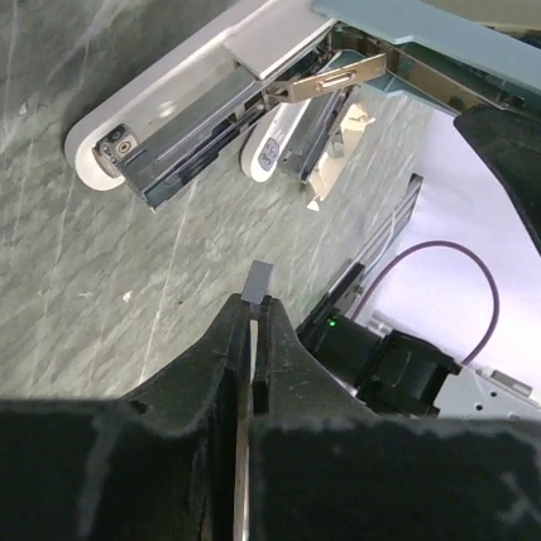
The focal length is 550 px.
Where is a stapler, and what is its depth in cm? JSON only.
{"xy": [261, 80], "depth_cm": 17.5}
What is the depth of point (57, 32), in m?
0.151
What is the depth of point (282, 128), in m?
0.275
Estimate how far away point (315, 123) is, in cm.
27.8
